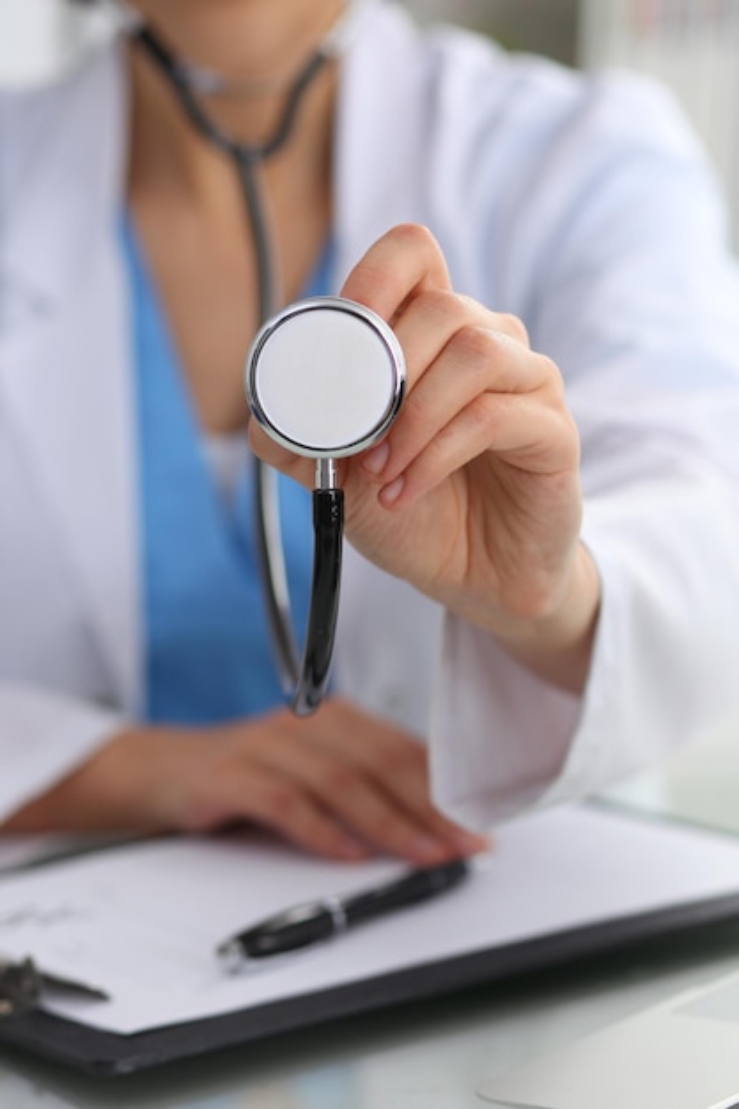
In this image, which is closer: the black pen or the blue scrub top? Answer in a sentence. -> When the black pen and the blue scrub top are compared by distance to the camera, the closer is the black pen.
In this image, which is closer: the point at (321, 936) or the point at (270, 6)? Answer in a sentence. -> When the point at (321, 936) and the point at (270, 6) are compared by distance to the camera, the closer is the point at (321, 936).
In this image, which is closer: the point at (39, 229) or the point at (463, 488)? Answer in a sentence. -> When the point at (39, 229) and the point at (463, 488) are compared by distance to the camera, the closer is the point at (463, 488).
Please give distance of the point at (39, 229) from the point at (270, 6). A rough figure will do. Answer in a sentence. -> Measured point to point, the point at (39, 229) and the point at (270, 6) are 0.2 m apart.
